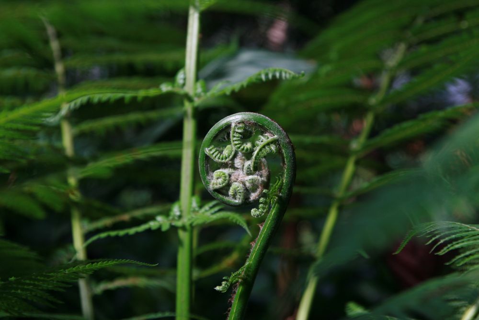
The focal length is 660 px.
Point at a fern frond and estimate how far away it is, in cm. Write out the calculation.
Location: (112, 97)
Opposite edges: (51, 120), (181, 89)
Size in pixels = √((181 - 51)² + (120 - 89)²) = 134 px
Real size ≈ 6.0 cm
Depth = focal length · real size / size in pixels = 660 · 6.0 / 134 = 29.6 cm
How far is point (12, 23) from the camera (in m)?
0.422
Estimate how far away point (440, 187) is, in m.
0.211
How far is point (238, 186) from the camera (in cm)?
24.4
